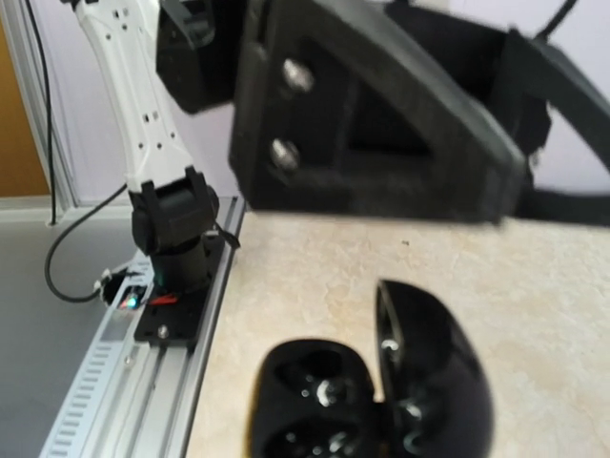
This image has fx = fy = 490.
the point at [172, 398] depth estimate: 0.43 m
sensor-to-point at [502, 37] distance: 0.14 m
nearest to cam (the point at [216, 417]|the point at [579, 78]): the point at [579, 78]
range to the point at [538, 287]: 0.54 m
distance from camera to the point at [449, 141]: 0.08 m
3D dist the point at [216, 417] to the point at [217, 281]: 0.20 m
the point at [217, 281] observed depth: 0.58 m
